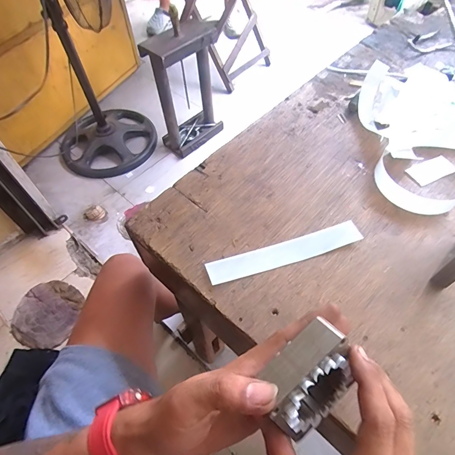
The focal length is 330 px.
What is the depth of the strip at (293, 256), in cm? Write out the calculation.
Edges: (208, 276), (359, 230)
Physical span: about 19.5 cm
Apparent span = sqrt((359 - 208)^2 + (276 - 230)^2) = 158 px
Distance = focal length * physical span / apparent span = 330 * 19.5 / 158 = 40.7 cm
